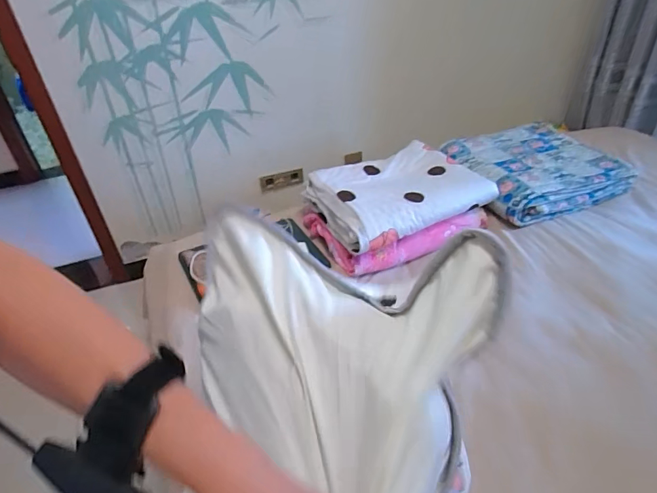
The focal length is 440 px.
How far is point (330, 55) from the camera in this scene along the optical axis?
5.853 ft

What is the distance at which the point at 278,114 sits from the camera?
6.043 ft

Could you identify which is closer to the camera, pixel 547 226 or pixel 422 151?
pixel 547 226

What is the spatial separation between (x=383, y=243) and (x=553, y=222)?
1.655 ft

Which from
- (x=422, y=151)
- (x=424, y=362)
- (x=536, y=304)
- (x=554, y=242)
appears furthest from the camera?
(x=422, y=151)

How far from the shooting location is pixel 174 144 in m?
1.742

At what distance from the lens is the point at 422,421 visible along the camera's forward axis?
1.127ft

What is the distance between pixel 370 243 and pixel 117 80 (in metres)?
1.134

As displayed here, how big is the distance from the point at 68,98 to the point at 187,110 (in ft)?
1.334

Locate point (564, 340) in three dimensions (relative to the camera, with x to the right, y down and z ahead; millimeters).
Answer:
(489, 195, 917)

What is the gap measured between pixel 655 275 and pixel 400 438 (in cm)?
99.1

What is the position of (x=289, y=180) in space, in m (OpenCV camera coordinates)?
(-0.177, -0.298, 2.005)

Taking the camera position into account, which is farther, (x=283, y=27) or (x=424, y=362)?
(x=283, y=27)

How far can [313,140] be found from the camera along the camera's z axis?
77.87 inches

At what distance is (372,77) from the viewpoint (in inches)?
80.14

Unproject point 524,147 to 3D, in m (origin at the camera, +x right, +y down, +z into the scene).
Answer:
(0.617, -0.312, 1.392)

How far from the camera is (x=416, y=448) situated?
0.334 metres

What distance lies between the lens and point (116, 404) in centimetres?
25.7

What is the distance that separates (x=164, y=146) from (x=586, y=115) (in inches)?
74.01

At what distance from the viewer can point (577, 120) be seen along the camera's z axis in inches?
82.05

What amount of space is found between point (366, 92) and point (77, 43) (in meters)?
1.171

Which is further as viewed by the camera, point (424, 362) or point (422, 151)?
point (422, 151)

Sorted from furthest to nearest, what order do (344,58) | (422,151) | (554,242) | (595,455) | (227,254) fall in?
1. (344,58)
2. (422,151)
3. (554,242)
4. (595,455)
5. (227,254)
